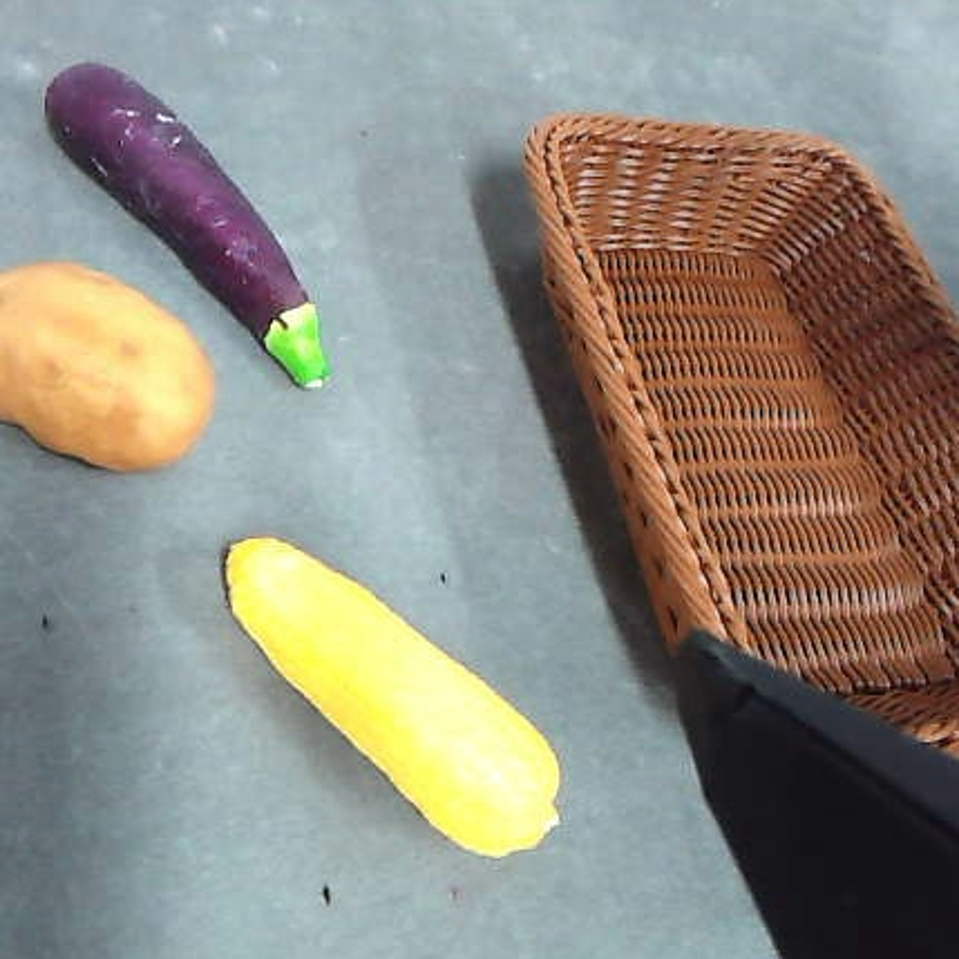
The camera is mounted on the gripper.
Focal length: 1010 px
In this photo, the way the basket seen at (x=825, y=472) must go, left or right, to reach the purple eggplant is left.
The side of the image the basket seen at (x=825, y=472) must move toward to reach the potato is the left.
